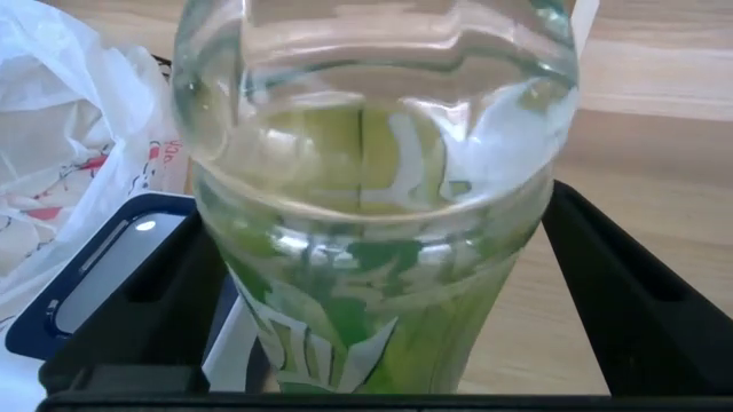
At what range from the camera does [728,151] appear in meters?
0.351

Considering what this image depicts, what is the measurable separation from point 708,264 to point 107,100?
45.9 centimetres

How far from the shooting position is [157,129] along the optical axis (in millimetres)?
304

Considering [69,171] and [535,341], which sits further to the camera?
[69,171]

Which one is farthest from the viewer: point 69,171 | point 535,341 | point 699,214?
point 69,171

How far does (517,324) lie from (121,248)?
0.213 meters

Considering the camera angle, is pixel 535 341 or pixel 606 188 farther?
pixel 606 188

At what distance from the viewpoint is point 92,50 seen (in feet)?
1.014

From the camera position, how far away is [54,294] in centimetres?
15.8

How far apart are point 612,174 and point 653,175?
3.4 centimetres

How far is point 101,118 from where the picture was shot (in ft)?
1.306

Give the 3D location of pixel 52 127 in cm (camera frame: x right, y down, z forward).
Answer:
(-33.1, -8.5, 39.0)

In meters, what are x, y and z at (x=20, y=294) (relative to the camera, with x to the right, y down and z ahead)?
(-0.201, 0.050, 0.215)

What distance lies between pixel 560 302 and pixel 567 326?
0.054 feet

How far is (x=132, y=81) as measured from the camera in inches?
12.18

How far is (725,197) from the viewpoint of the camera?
301 mm

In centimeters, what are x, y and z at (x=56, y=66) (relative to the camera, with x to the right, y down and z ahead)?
(-28.0, -12.8, 33.5)

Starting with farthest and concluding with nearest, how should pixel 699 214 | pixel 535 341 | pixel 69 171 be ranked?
pixel 69 171 > pixel 699 214 > pixel 535 341

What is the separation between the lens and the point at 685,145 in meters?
0.360

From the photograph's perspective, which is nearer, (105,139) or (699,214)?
(699,214)

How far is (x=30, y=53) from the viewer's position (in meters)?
0.336

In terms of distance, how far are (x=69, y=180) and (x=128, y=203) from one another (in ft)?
0.690

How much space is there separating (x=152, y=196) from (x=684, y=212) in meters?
0.374
